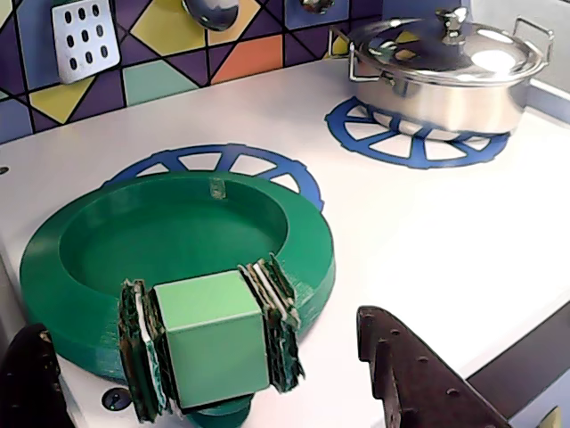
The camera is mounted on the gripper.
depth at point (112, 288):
20.3 centimeters
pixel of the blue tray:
not in view
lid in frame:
true
